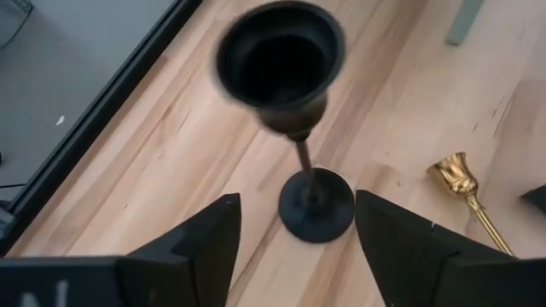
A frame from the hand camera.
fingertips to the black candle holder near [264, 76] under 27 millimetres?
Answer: Nope.
